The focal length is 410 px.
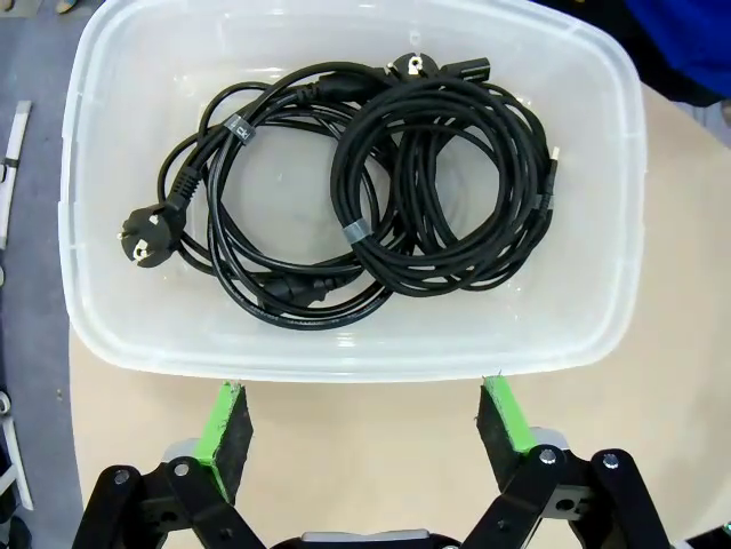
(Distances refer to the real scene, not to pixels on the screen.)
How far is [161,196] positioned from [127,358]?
0.12m

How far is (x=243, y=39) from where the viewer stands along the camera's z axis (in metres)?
0.23

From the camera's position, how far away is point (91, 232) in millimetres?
194

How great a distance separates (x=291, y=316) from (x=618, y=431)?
383mm

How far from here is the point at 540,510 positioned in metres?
0.07

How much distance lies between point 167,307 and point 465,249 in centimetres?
22.6

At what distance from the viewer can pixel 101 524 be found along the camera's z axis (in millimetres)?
68

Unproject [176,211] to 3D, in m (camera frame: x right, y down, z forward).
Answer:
(-0.117, -0.044, 0.238)

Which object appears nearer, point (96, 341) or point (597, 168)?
point (96, 341)

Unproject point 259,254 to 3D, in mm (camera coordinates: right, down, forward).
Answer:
(-65, -17, 252)

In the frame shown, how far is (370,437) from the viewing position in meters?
0.34

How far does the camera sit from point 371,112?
0.23 metres

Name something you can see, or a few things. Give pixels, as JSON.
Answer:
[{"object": "clear plastic tub", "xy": [344, 360]}]

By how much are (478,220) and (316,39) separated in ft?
0.58

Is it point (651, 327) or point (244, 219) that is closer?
point (244, 219)

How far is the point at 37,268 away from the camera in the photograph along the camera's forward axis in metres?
1.07

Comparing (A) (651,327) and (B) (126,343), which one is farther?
(A) (651,327)

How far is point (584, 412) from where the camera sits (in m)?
0.37
